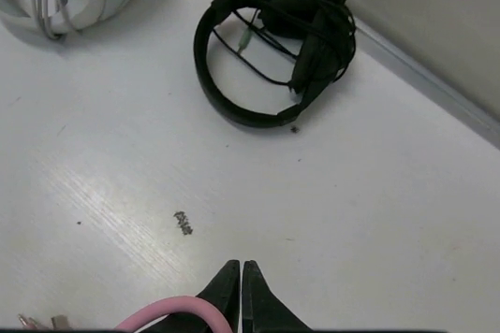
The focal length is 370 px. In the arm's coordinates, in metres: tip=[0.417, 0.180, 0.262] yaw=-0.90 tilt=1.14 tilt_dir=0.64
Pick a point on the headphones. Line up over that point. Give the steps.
Headphones: at (323, 22)
Where the gripper would land: (234, 300)
Gap right in the image ≈ 0.085 m
Gap up in the image ≈ 0.280 m
Image right, in the arm's axes = (cos(yaw), sin(yaw)) = (cos(-0.90), sin(-0.90)) = (0.622, -0.783)
Image up, in the arm's axes = (-sin(yaw), cos(yaw)) = (0.783, 0.622)
Move = gap right × image right + gap up × image up = 0.085 × (0.622, -0.783) + 0.280 × (0.783, 0.622) = (0.272, 0.108) m
New position = tip + move = (0.417, 0.180) + (0.272, 0.108) = (0.689, 0.288) m
Distance to move = √(0.272² + 0.108²) = 0.293 m
Lined up before the move (within 0.02 m)? 0.293 ≥ 0.02, so no
